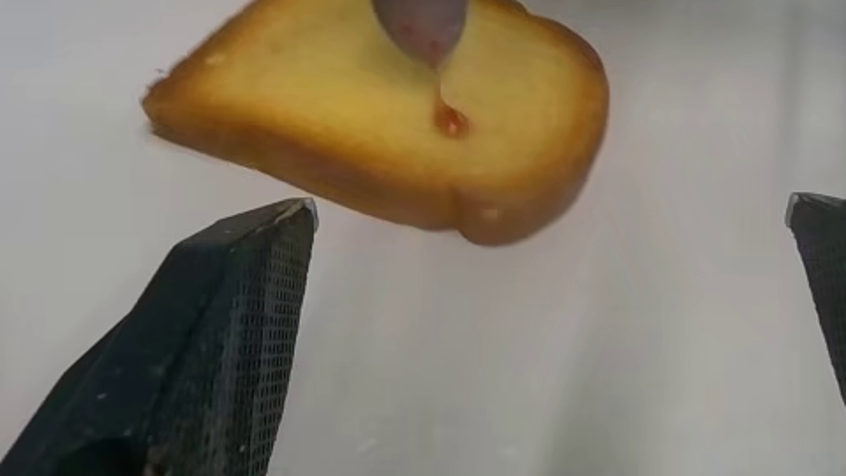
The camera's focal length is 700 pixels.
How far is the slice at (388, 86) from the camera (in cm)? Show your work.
True size ≈ 13.7 cm
Opposite edges: (224, 25), (590, 163)
Apparent size = √((590 - 224)² + (163 - 25)²) = 391 px
Distance from the camera = focal length × true size / apparent size = 700 × 13.7 / 391 = 24.5 cm
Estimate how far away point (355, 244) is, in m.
0.217
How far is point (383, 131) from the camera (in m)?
0.218
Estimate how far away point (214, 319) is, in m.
0.068
